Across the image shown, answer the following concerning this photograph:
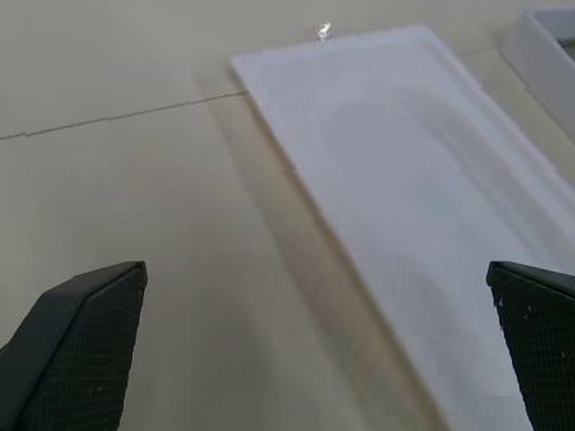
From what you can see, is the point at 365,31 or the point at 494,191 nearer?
the point at 494,191

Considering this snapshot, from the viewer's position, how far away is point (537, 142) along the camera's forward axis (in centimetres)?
20.2

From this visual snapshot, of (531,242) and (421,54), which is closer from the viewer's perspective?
(531,242)

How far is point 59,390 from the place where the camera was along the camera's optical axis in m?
0.061

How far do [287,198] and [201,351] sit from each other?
2.33 inches

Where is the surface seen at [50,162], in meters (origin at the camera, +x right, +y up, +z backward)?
(-0.076, 0.017, -0.160)

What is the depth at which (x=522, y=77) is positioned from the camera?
0.738ft

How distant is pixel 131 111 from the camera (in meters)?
0.178

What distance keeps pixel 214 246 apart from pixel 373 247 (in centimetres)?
5.0

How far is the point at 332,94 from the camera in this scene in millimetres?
199

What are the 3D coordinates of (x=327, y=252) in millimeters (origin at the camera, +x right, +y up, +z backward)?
(12, -12, -156)

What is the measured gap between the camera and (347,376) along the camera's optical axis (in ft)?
0.440

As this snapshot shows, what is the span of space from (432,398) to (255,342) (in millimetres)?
50

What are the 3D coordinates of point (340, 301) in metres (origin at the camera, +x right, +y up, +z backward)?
(0.015, -0.025, -0.147)

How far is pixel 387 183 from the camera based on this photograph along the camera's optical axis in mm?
177

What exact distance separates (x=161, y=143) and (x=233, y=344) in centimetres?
7.6

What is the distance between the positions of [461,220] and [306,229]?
5.4 centimetres

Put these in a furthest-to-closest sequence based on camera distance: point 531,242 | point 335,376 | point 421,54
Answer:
1. point 421,54
2. point 531,242
3. point 335,376

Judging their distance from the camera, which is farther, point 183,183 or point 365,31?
point 365,31

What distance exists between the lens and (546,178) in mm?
191

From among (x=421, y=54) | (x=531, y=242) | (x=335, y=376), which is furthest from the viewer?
(x=421, y=54)

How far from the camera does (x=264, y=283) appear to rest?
0.480 ft

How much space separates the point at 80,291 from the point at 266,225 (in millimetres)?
87
